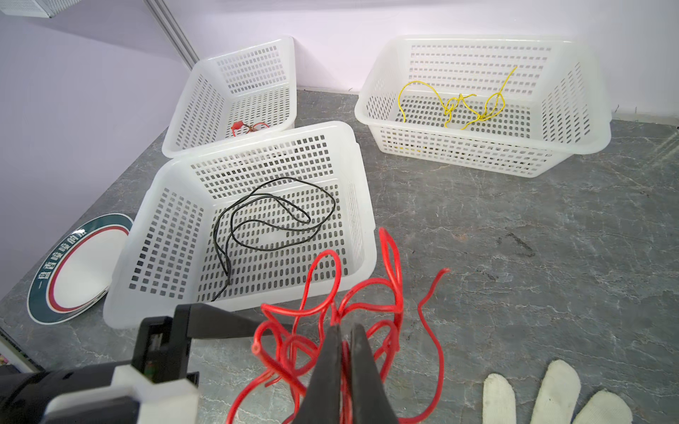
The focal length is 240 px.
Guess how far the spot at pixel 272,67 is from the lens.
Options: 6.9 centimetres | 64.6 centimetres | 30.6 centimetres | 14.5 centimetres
64.6 centimetres
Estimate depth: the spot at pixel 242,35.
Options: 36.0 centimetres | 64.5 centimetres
64.5 centimetres
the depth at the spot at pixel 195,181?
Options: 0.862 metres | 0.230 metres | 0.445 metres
0.445 metres
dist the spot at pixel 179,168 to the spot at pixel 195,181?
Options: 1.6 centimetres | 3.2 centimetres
3.2 centimetres
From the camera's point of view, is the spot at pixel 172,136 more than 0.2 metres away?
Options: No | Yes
Yes
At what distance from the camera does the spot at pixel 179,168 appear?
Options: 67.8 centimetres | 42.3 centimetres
42.3 centimetres
